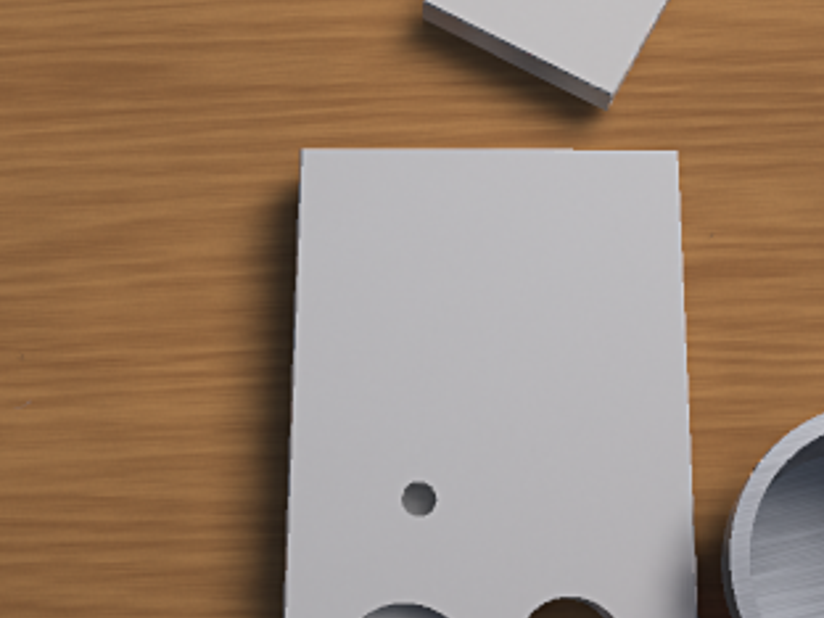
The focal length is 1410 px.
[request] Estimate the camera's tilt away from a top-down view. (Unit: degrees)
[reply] 13
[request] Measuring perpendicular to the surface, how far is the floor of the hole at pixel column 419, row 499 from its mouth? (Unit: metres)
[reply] 0.006
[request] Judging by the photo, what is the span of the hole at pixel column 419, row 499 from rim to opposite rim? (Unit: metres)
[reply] 0.007
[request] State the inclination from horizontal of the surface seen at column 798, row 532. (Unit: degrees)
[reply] 0
